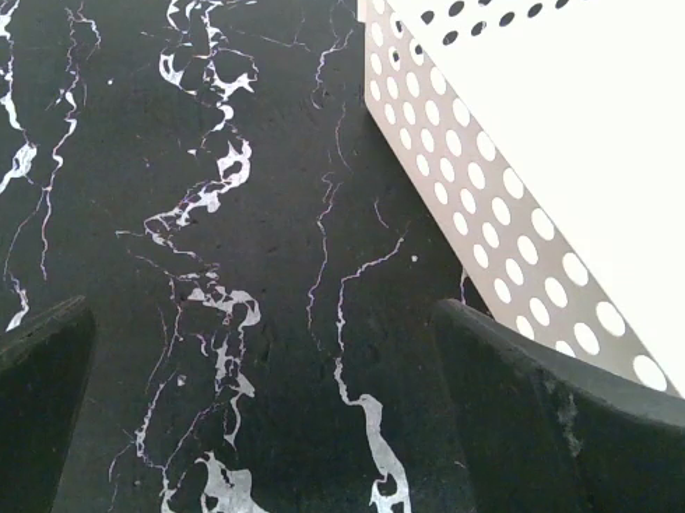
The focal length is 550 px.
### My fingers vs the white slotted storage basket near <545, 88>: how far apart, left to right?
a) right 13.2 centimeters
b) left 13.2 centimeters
a) right 13.2 centimeters

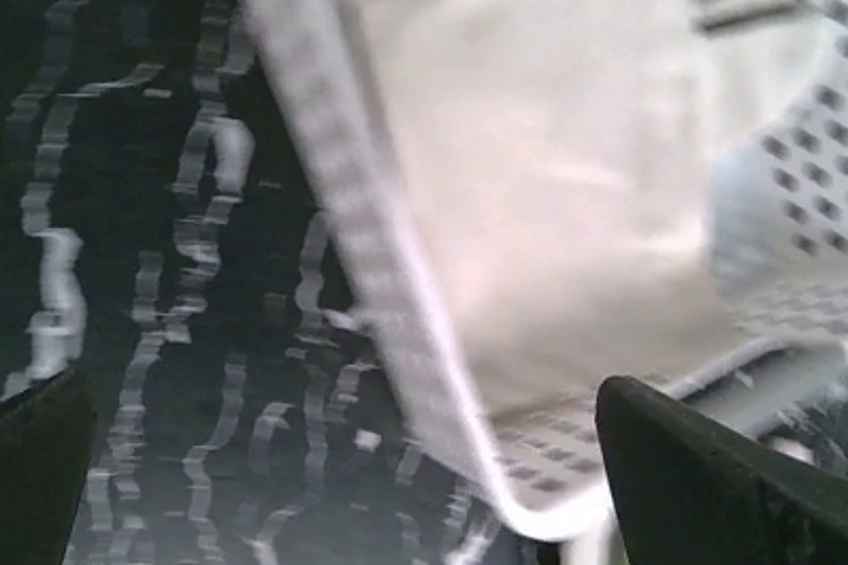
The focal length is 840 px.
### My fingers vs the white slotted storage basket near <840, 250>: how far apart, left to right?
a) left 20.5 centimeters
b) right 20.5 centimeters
b) right 20.5 centimeters

